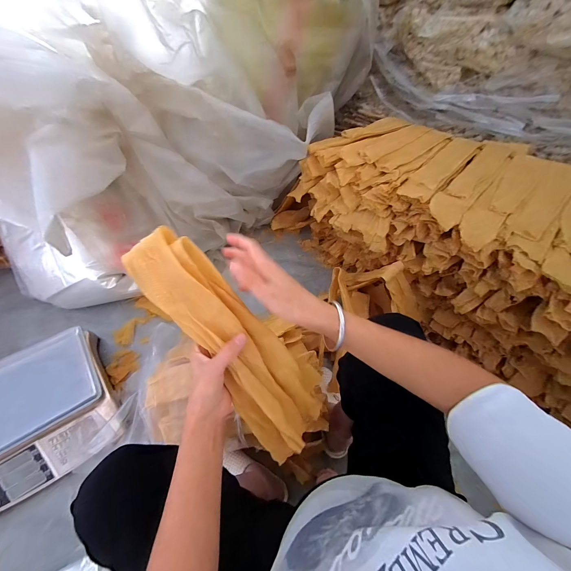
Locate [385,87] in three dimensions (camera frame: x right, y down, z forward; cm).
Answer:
(37.9, -75.1, 96.5)

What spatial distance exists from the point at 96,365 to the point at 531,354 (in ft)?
3.795

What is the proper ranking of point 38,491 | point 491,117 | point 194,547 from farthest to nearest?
point 491,117
point 38,491
point 194,547

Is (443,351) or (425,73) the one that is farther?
(425,73)

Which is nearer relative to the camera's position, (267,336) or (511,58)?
(267,336)

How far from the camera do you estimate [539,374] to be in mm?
694

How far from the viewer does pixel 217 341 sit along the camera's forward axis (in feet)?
1.095

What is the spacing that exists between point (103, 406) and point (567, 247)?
1.155 metres

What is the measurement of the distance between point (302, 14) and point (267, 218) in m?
0.581

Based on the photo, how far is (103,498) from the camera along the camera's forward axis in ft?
1.140

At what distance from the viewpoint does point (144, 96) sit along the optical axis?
79.8 centimetres

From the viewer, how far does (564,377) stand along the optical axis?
620 mm

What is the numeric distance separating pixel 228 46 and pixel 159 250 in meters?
0.818

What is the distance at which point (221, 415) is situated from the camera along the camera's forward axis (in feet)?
1.069

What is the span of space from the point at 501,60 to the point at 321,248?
28.80 inches

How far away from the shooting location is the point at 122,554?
33.2cm

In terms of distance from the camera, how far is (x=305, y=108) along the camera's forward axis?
764 mm

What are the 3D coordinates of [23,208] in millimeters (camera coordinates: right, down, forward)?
(-630, -184, 611)

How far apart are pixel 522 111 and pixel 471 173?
12.02 inches

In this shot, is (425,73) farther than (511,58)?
Yes

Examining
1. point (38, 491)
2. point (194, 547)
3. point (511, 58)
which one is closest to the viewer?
point (194, 547)

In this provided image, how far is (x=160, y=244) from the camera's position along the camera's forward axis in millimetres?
308

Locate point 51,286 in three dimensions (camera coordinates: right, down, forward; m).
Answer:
(-0.707, 0.004, 0.770)
